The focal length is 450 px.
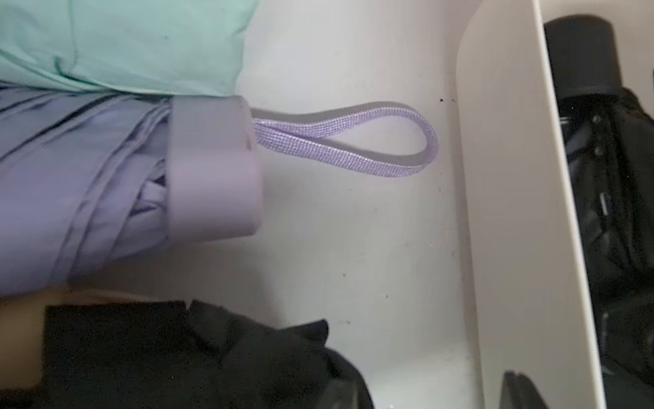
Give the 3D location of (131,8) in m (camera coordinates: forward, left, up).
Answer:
(0.117, 0.046, 0.045)

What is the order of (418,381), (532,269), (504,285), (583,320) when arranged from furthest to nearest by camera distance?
(418,381)
(504,285)
(532,269)
(583,320)

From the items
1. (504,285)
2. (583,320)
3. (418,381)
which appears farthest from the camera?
(418,381)

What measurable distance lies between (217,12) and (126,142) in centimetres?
3.9

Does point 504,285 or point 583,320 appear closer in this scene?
point 583,320

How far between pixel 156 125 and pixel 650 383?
14.6cm

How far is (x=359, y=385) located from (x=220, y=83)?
3.49 inches

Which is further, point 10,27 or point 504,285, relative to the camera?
point 504,285

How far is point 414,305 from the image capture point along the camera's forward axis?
0.579 ft

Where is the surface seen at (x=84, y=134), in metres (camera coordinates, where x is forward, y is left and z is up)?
(0.129, 0.059, 0.018)

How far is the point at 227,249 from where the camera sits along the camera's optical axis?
0.170 m

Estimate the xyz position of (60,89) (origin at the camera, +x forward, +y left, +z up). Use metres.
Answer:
(0.141, 0.071, 0.031)

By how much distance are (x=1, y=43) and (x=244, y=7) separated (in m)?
0.057

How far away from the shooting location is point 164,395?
0.111 metres

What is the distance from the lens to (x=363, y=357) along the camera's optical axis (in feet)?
0.558

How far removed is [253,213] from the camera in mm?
135

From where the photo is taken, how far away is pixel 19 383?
12.3cm

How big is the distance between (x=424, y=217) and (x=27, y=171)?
0.408ft

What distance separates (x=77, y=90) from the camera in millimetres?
142

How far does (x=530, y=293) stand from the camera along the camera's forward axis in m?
0.129

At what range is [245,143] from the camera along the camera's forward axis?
0.452 feet

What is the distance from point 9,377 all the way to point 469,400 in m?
0.136
